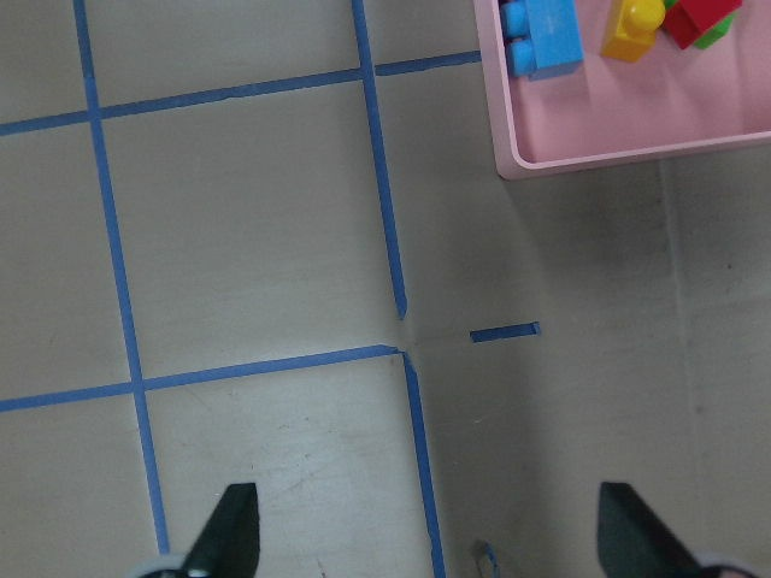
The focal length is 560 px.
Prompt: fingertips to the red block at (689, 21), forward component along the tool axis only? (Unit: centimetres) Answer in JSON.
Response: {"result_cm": 29.4}

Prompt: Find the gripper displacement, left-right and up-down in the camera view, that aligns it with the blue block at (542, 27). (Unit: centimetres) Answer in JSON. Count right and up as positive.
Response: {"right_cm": 10.7, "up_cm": 23.3}

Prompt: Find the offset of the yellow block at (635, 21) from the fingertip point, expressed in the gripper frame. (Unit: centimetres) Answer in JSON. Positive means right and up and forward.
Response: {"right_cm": 17.1, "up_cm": 23.0, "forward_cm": 28.9}

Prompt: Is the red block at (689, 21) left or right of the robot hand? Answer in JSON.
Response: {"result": "right"}

